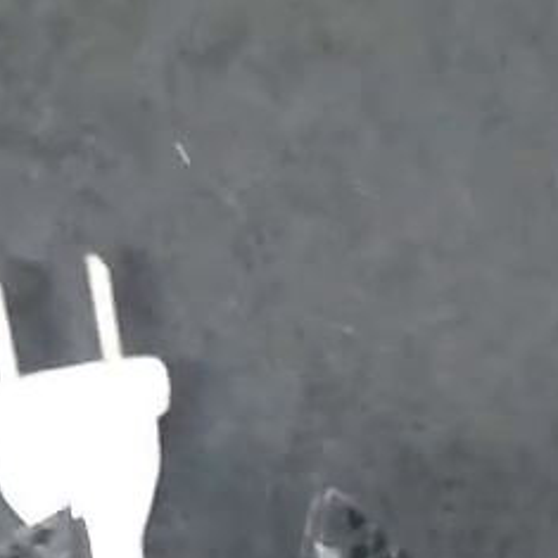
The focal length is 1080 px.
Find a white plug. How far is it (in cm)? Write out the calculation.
Position in the image: (70, 433)
Edges: (6, 497), (167, 405)
Span in pixels = √((167 - 6)² + (497 - 405)²) = 185 px
Real span ≈ 2.3 cm
Depth = focal length × real span / span in pixels = 1080 × 2.3 / 185 = 13.4 cm
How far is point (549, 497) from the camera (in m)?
0.145
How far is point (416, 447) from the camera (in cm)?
14.2
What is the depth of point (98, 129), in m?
0.130
